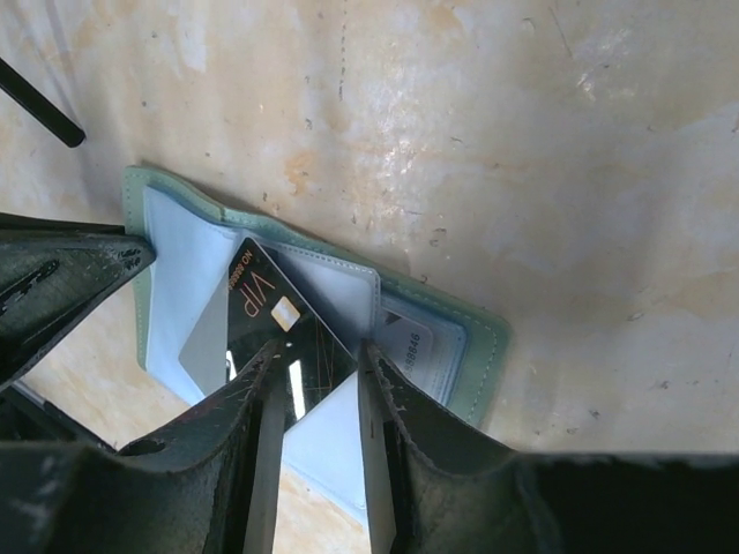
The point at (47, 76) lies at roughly 21.0 centimetres from the camera.
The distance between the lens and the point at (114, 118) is 19.3 centimetres.
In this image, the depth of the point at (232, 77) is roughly 15.3 centimetres.
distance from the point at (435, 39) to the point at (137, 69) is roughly 11.8 centimetres
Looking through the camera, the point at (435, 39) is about 11.6 centimetres away.
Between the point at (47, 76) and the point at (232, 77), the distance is 11.8 centimetres.
